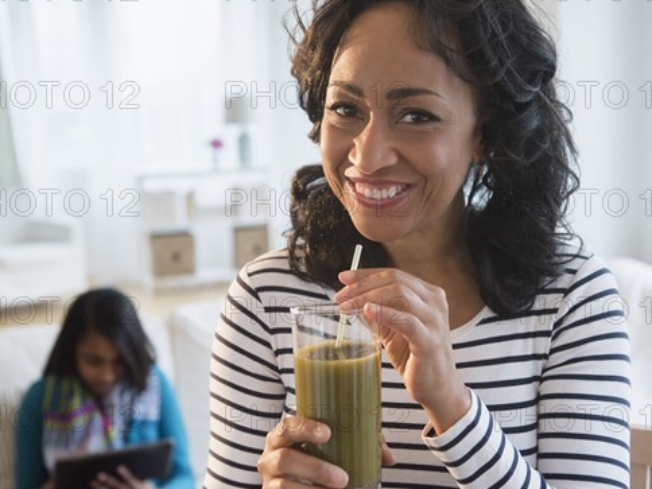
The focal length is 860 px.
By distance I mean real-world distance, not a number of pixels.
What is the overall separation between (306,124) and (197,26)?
124 cm

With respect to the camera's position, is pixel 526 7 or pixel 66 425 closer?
pixel 526 7

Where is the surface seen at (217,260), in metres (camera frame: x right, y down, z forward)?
(-0.92, 0.14, 7.40)

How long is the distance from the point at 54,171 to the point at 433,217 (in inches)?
252

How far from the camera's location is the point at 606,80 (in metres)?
3.32

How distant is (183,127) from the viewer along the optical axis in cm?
723

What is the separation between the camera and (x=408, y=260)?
4.29 feet

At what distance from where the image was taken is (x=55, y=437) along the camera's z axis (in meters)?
2.21

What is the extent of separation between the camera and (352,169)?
112 cm

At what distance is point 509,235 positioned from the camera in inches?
50.9

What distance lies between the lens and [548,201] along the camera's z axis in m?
1.32

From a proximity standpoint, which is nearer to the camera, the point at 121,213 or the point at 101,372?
the point at 101,372

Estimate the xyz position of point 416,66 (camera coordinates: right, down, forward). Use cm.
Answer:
(12, -23, 110)

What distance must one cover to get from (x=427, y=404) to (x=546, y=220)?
0.46 meters

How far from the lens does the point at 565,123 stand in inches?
52.5

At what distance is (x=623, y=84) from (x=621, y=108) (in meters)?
0.10

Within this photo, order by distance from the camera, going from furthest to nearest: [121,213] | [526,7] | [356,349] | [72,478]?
[121,213], [72,478], [526,7], [356,349]

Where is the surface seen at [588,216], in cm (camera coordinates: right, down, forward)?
(104, -11, 339)

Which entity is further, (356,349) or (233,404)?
(233,404)

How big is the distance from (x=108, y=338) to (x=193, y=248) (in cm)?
423

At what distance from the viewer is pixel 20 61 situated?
683cm

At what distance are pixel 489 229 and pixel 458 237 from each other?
0.05 meters

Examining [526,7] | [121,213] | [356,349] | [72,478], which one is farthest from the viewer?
[121,213]
